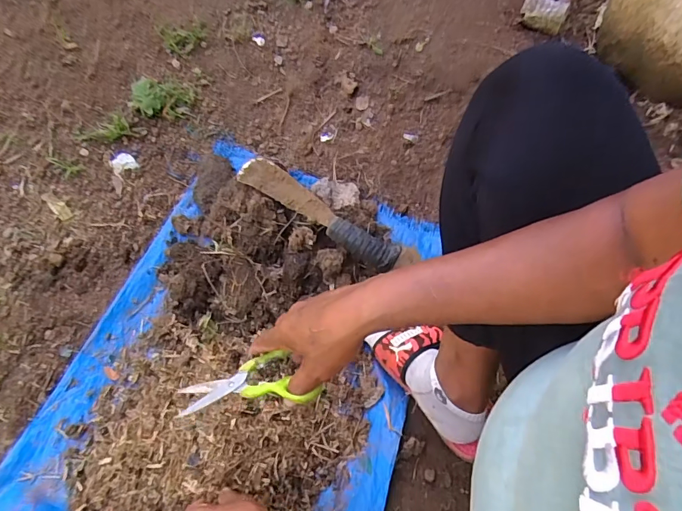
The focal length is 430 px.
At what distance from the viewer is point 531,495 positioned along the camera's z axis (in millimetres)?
253

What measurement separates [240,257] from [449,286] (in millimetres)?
374

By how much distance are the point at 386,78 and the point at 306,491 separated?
30.92 inches

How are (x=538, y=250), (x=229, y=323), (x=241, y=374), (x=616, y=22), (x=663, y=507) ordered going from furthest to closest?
(x=616, y=22), (x=229, y=323), (x=241, y=374), (x=538, y=250), (x=663, y=507)

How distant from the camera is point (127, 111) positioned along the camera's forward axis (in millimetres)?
829

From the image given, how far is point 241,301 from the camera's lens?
0.635m

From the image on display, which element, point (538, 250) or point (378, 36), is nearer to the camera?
point (538, 250)

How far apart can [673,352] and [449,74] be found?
2.756 feet

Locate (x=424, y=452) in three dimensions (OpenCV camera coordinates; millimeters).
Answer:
(121, 285, 624)

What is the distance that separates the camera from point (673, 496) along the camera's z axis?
16.1 centimetres

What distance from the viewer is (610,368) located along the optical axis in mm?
204

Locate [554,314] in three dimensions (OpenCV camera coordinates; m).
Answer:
(0.164, 0.046, 0.332)

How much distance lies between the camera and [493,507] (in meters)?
0.296

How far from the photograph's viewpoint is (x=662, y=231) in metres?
0.275

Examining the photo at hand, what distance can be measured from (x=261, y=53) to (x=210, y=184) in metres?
0.394

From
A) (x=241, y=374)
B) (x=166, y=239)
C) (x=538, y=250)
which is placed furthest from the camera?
(x=166, y=239)

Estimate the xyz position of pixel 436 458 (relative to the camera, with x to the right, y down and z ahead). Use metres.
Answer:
(0.138, 0.292, 0.622)

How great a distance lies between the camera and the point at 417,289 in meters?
0.347

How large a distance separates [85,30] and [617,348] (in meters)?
1.155

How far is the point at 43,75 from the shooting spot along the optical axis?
0.878 meters

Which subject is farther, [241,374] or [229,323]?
[229,323]

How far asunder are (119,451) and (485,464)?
46.8 cm

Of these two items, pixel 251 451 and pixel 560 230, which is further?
pixel 251 451
